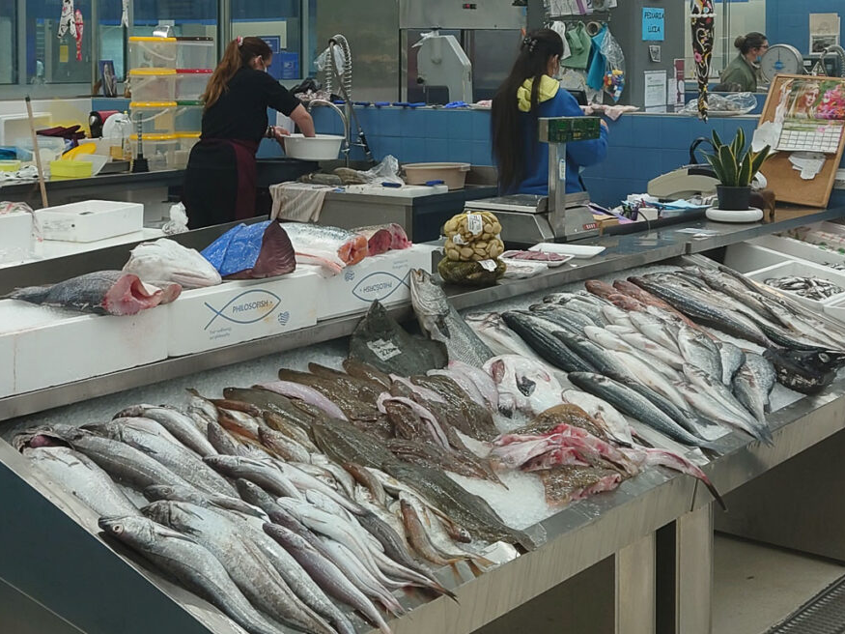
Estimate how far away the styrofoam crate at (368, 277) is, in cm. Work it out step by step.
Edge pixels: (318, 297), (431, 267)
Real span: about 31.4 cm
Span in pixels = sqrt((431 - 318)^2 + (297 - 267)^2) = 117 px
Focal length: about 1260 px
Distance from the camera = focal length * real span / span in pixels = 1260 * 31.4 / 117 = 338.2 cm
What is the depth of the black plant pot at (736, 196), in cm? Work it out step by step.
Edge pixels: (717, 198), (750, 198)
Real span: about 14.2 cm
Span in pixels = 750 - 717 = 33 px
Distance from the camera = focal length * real span / span in pixels = 1260 * 14.2 / 33 = 542.2 cm
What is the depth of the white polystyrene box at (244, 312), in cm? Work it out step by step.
Edge pixels: (168, 326), (318, 295)
Real span: about 35.6 cm
Span in pixels = sqrt((318 - 168)^2 + (326 - 295)^2) = 153 px
Distance from the camera = focal length * real span / span in pixels = 1260 * 35.6 / 153 = 293.2 cm
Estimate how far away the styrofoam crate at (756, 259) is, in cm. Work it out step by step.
Edge pixels: (723, 263), (789, 258)
Real span: about 27.3 cm
Span in pixels = sqrt((789 - 723)^2 + (263 - 258)^2) = 66 px
Distance from the camera = focal length * real span / span in pixels = 1260 * 27.3 / 66 = 521.2 cm
